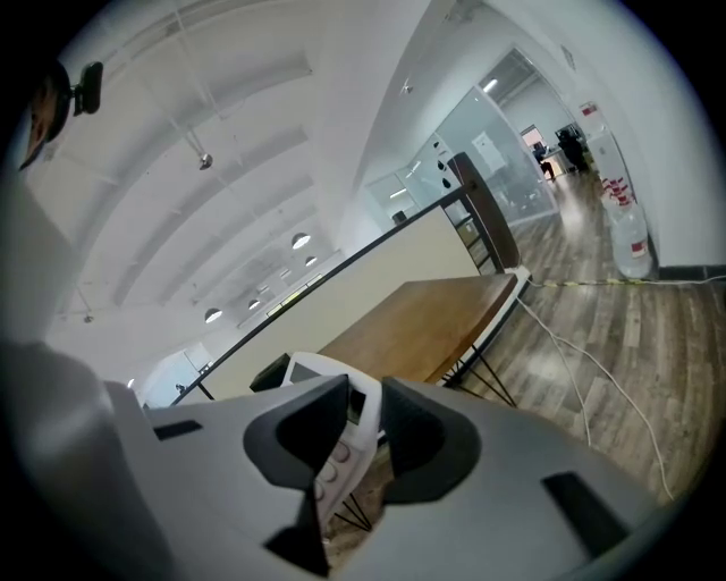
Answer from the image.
What is the true 3D distance from the point at (475, 323) to the point at (228, 286) (centimetres)?
616
At what distance from the camera does the table at (421, 323) appear (centimetres)?
46
distance from camera to the point at (395, 264) (centimetres)?
90
Checking: how far is the point at (301, 348) from my camera right now (centimetres)?
79
Does the point at (404, 176) lie beyond 850 centimetres of the camera?
No
What's the difference between how far the point at (228, 286) is and how far the point at (475, 323) is from the camera (centimetres)?
422
How far is the point at (418, 373) from me, looking through this camera (centimetres)?
30
